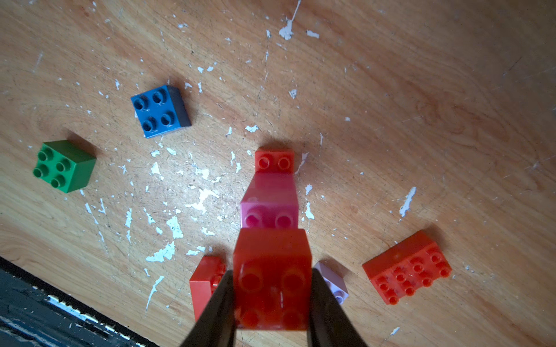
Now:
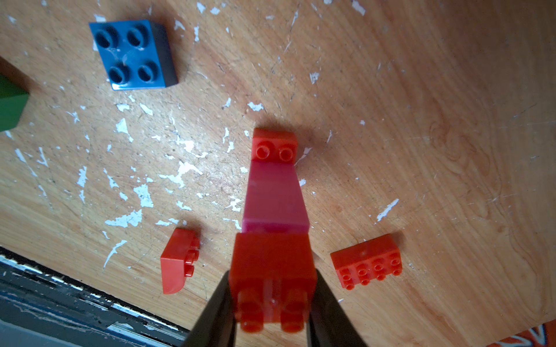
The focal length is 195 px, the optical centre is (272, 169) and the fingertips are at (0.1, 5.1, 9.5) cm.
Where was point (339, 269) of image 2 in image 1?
[374, 279]
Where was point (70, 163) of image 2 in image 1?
[120, 208]
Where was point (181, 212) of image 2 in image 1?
[206, 238]
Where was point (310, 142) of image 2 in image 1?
[305, 147]
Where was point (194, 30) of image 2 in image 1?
[198, 85]
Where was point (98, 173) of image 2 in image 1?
[139, 213]
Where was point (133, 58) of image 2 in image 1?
[157, 111]
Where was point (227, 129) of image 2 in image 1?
[233, 153]
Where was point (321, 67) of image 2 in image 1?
[296, 84]
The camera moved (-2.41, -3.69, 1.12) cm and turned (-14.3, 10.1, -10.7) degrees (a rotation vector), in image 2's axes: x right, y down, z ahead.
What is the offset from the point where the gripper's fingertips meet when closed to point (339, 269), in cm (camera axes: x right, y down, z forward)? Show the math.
Same point in image 1: (374, 279)
Lens distortion: small
Corrected for the turn = (374, 279) rotated by (14.3, -10.1, 10.7) degrees = (312, 228)
Parallax in y = 228 − 269 = -41 px
Pixels from centre = 228 − 169 = 59 px
Depth = (focal length × move down − pixels from centre × move ahead) / parallax = (195 × (-3.69) − 59 × 1.12) / (-41) = (-719.55 − 66.08) / (-41) = -785.63 / (-41) = 19.2 cm
Right of the camera ≈ 6.6 cm
Down from the camera ≈ 9.3 cm
Offset = (right, down, depth) − fingertips = (6.6, 9.3, 19.2) − (0.1, 5.1, 9.5) = (6.5, 4.2, 9.7) cm
Between the fingers? no
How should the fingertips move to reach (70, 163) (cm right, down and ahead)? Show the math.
Same point in image 1: (120, 208)
Lens distortion: small, but non-square pixels can throw off triangulation
Depth by eye ≈ 15.6 cm
Right of the camera = (x − centre x) × depth / focal length = (70 − 272) × 15.6 / 195 = -16.2 cm
Down from the camera = (y − centre y) × depth / focal length = (163 − 169) × 15.6 / 195 = -0.5 cm
Offset = (right, down, depth) − fingertips = (-16.2, -0.5, 15.6) − (0.1, 5.1, 9.5) = (-16.3, -5.6, 6.1) cm
Between the fingers? no
